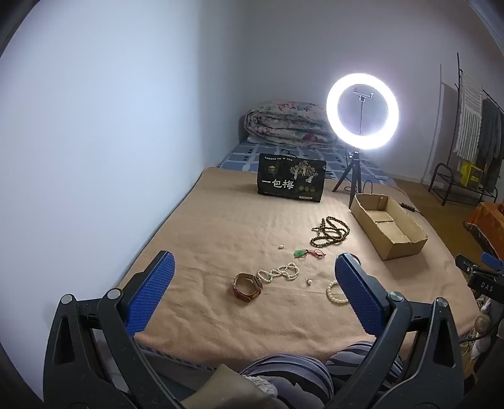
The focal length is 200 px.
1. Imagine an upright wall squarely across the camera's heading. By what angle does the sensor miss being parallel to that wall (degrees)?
32
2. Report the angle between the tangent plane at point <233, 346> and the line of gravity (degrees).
90
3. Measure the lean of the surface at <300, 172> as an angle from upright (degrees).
12
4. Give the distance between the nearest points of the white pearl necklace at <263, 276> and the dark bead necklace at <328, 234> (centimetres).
8.6
